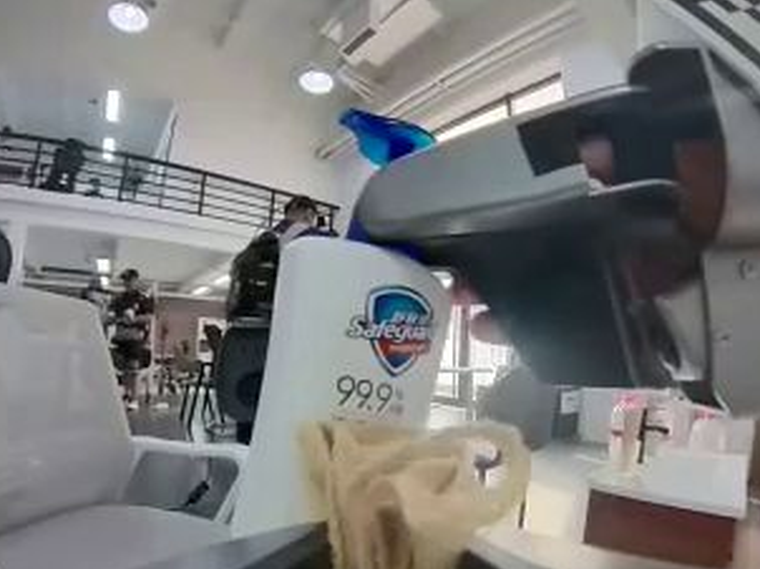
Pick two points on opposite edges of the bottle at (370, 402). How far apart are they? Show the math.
Actual size ≈ 5.9 cm
Edges: (265, 380), (428, 414)
Size in pixels = √((428 − 265)² + (414 − 380)²) = 167 px
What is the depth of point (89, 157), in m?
4.23
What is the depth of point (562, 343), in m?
0.14
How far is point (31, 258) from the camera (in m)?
4.03
